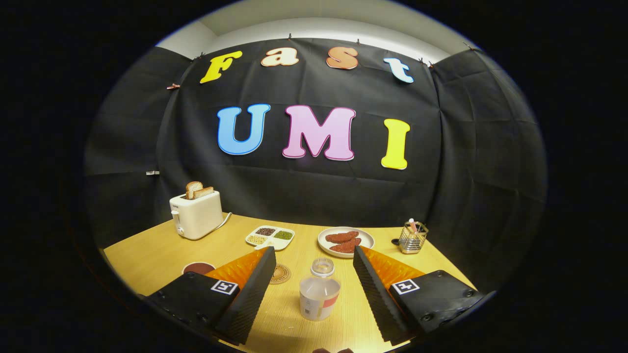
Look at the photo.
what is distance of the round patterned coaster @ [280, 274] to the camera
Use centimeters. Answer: 32.2 cm
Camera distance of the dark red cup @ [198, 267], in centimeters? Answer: 19.3 cm
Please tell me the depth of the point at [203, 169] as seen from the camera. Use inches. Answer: 29.9 in
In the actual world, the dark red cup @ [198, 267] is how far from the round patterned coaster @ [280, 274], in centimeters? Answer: 19.8 cm
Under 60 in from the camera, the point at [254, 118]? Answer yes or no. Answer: yes
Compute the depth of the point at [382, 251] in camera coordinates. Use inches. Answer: 18.3 in
